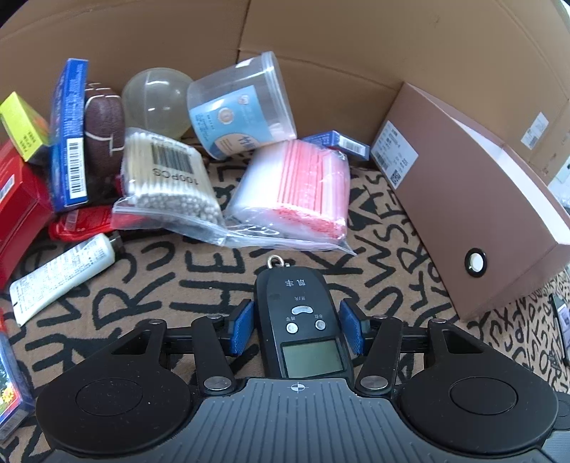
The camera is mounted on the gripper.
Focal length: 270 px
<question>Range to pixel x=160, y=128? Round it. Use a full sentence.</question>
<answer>The range from the camera to pixel x=160, y=128 is 20 cm.</answer>
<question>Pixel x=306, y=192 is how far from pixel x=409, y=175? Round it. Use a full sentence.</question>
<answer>The distance separating pixel x=409, y=175 and pixel x=306, y=192 is roughly 14 cm.</answer>
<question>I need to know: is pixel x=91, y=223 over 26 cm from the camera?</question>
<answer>No</answer>
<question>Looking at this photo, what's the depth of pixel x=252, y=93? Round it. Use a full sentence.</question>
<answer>From the lens, pixel x=252, y=93 is about 19 cm away.</answer>
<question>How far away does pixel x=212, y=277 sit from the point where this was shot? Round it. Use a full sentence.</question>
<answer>In camera coordinates, pixel x=212, y=277 has a depth of 17 cm.</answer>
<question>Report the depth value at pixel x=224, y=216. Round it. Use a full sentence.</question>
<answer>Along the camera's viewing axis, pixel x=224, y=216 is 20 cm out.</answer>
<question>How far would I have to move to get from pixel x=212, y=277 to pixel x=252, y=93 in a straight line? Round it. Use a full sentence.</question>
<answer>The distance separating pixel x=212, y=277 and pixel x=252, y=93 is roughly 15 cm.</answer>
